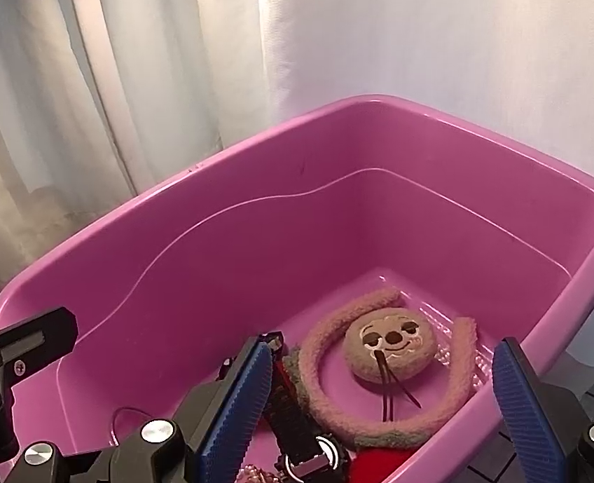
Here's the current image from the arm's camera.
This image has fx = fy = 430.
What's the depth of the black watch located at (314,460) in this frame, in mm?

The estimated depth of the black watch located at (314,460) from the camera is 253 mm.

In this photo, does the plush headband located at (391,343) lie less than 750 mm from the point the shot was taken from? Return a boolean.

True

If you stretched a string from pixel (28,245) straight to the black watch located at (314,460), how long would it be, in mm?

Between pixel (28,245) and the black watch located at (314,460), the distance is 489 mm.

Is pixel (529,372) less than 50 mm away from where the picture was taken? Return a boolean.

False

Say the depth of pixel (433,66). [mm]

Pixel (433,66) has a depth from the camera of 316 mm.

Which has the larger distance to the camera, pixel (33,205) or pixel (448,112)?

Ranking pixel (33,205) and pixel (448,112) by depth, the farther comes out as pixel (33,205).

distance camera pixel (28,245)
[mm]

Pixel (28,245) sits 520 mm from the camera.

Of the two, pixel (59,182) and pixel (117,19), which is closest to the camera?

In the depth comparison of pixel (59,182) and pixel (117,19), the closer one is pixel (117,19).

